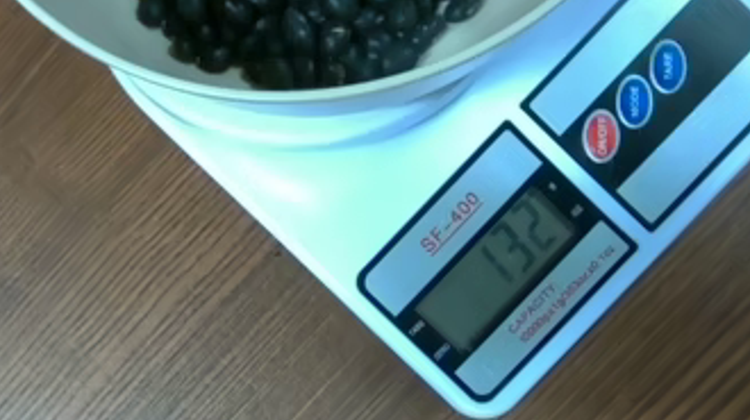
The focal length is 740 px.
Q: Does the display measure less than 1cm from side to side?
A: Nope
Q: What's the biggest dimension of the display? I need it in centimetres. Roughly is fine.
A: About 5cm
